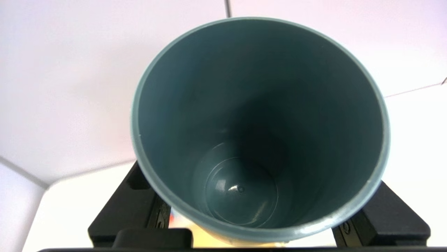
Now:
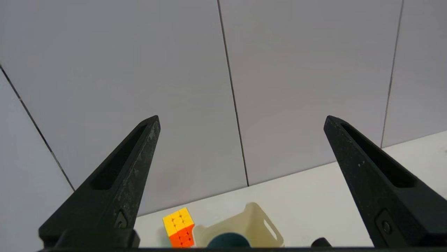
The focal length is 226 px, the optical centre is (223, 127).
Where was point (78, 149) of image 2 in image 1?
out of view
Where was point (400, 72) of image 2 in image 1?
out of view
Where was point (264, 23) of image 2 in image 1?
out of view
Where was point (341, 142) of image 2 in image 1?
on the gripper
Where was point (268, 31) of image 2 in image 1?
out of view
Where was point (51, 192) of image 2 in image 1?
out of view
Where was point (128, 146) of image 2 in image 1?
on the gripper
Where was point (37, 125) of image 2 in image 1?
out of view
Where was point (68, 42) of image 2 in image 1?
out of view
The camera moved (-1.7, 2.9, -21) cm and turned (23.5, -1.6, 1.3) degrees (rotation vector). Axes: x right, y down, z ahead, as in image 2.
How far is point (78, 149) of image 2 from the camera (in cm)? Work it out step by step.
Same point in image 1: out of view, so can't triangulate
Depth by eye ≈ 47.8 cm
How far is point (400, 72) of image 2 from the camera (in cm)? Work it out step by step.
Same point in image 1: out of view, so can't triangulate
Depth by eye ≈ 55.1 cm
